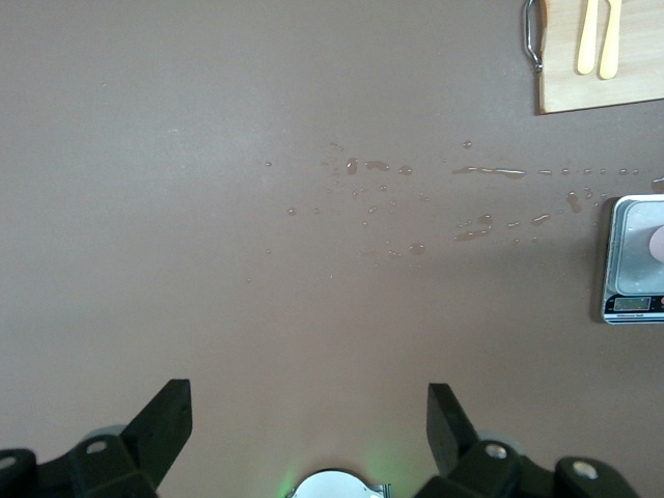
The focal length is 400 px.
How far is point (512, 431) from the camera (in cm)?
70.5
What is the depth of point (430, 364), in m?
0.680
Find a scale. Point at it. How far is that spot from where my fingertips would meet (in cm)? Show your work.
Where the fingertips would meet: at (310, 405), depth: about 16.4 cm
Scale: at (628, 264), depth: about 59.5 cm
Forward = object depth - fingertip depth = 59.5 - 16.4 = 43.1 cm
Right of the fingertips: about 44.8 cm
Down from the fingertips: about -4.6 cm
Distance = sqrt(forward^2 + right^2 + down^2) = sqrt(43.1^2 + 44.8^2 + (-4.6)^2) = 62.3 cm
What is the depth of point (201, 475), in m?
0.739
